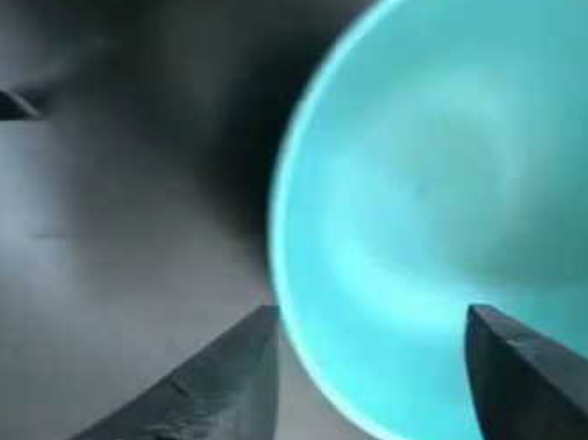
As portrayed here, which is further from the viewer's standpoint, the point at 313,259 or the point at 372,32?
the point at 313,259

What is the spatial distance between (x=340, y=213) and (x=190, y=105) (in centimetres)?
6.5

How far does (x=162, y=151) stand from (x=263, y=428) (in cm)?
13.5

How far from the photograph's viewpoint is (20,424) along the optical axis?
0.680ft

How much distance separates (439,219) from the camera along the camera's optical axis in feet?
0.746

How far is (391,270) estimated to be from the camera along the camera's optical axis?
225mm

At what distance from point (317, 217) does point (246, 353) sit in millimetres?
123

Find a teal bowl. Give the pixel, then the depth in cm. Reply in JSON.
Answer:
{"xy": [514, 188], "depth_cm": 22.8}

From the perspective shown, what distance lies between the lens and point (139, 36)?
0.642 ft

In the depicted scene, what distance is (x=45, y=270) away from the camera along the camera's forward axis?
0.660ft

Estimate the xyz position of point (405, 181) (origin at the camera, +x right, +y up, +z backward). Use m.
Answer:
(0.043, 0.015, -0.222)

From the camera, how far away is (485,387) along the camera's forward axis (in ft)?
0.308

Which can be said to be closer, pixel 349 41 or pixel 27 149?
pixel 349 41

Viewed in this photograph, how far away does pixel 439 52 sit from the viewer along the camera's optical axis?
198 millimetres

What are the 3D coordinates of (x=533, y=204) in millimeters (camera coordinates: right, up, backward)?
(96, 6, -226)

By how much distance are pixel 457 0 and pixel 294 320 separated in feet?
0.346

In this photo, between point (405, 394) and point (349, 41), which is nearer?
point (349, 41)

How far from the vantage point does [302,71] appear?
0.210m
